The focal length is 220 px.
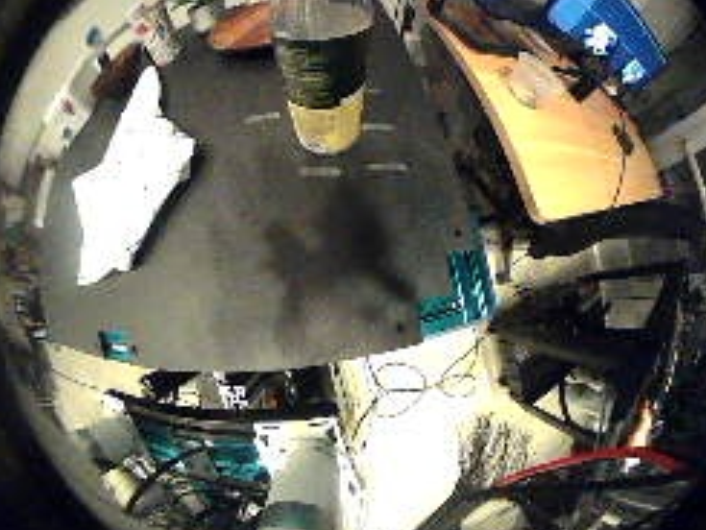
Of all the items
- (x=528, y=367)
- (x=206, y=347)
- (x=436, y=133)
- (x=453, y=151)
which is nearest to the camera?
(x=206, y=347)

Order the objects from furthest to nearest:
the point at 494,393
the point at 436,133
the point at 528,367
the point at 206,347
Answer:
the point at 494,393
the point at 528,367
the point at 436,133
the point at 206,347

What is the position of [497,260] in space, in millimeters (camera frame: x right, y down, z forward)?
(846, -11, 1107)

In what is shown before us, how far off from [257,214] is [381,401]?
3.795 ft

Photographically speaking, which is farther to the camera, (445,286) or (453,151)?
(453,151)

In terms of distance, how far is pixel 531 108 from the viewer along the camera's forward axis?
10.94 inches

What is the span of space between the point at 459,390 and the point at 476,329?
368mm

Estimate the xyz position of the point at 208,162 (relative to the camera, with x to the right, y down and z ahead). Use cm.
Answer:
(-19.8, -13.0, 24.3)

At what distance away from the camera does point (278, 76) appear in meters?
0.260

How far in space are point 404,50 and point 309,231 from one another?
385mm

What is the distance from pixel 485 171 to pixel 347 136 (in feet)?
4.163

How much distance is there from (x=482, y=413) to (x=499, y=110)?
151.9 cm

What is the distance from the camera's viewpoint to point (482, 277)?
9.56 inches

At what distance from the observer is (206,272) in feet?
0.750

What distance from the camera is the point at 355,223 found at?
23.6 cm

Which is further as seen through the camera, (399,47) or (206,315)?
(399,47)

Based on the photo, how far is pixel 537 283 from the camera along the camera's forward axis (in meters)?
1.131

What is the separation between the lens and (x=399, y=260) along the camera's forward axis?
0.232 metres

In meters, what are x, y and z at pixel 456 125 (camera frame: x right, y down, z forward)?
(0.307, -0.422, 0.524)

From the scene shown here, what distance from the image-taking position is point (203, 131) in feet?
0.815

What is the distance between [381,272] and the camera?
0.231 m

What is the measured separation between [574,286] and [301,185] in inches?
66.63

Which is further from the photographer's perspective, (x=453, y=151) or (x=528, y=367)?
(x=528, y=367)
